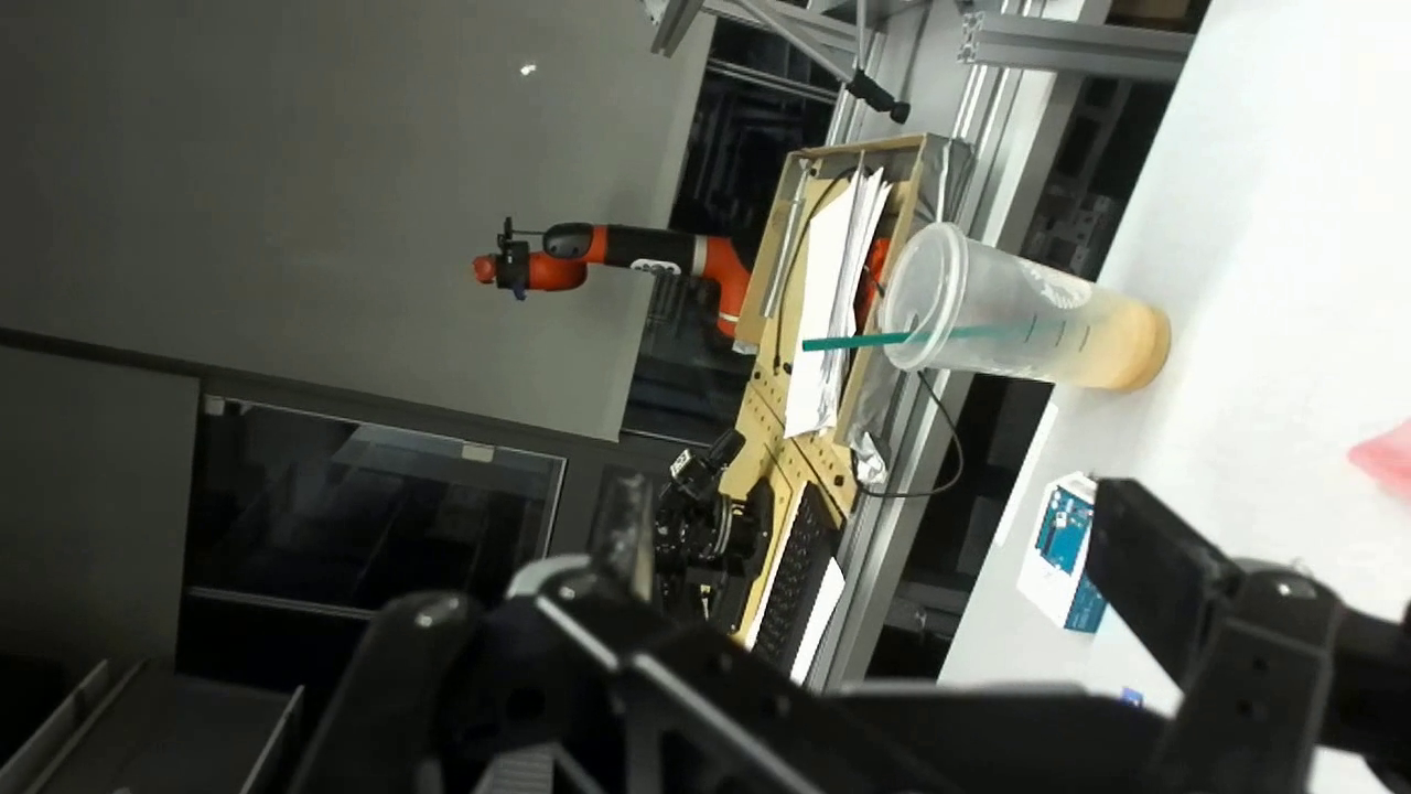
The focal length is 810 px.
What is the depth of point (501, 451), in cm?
261.8
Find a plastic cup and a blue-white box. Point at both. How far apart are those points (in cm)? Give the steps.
Plastic cup: pixel (1024, 320), depth ≈ 51.9 cm
Blue-white box: pixel (1064, 553), depth ≈ 57.1 cm
Offset across the image ≈ 16.6 cm
Depth offset = 57.1 − 51.9 = 5.2 cm
Distance = √(offset across the image² + depth offset²) = √(16.6² + 5.2²) = 17.4 cm
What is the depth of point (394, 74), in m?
2.014
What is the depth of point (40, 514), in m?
2.342
